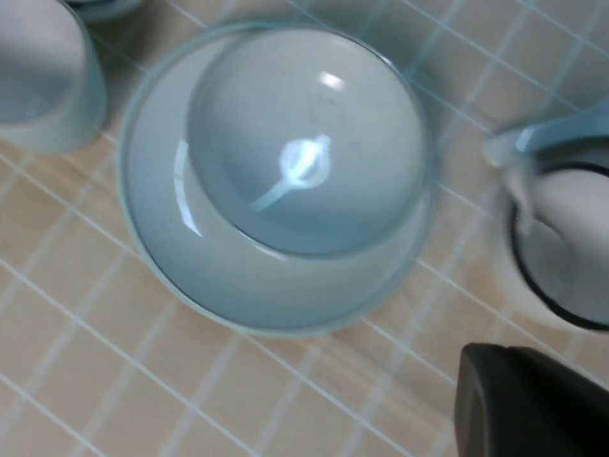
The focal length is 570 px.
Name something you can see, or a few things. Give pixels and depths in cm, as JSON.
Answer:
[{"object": "bowl", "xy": [306, 139], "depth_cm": 34.2}]

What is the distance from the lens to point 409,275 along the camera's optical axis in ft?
1.087

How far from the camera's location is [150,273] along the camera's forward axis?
323 mm

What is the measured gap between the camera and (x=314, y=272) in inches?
12.66

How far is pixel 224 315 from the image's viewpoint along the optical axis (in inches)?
11.87

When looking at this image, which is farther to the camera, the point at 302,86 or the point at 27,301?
the point at 302,86

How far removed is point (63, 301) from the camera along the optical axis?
1.039 ft

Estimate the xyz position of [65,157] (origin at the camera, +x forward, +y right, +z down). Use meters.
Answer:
(0.335, -0.141, -0.042)

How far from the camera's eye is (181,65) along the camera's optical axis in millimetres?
333

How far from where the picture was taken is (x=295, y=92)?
347 millimetres

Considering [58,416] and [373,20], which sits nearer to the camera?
[58,416]

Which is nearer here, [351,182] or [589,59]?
[351,182]

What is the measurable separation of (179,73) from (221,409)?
0.192 meters

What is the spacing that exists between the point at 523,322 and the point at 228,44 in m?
0.235

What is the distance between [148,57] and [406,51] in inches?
6.39

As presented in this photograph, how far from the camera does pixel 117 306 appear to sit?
318 millimetres

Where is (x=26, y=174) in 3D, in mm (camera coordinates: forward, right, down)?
(331, -162, -31)

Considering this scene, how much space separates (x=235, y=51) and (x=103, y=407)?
0.215 metres
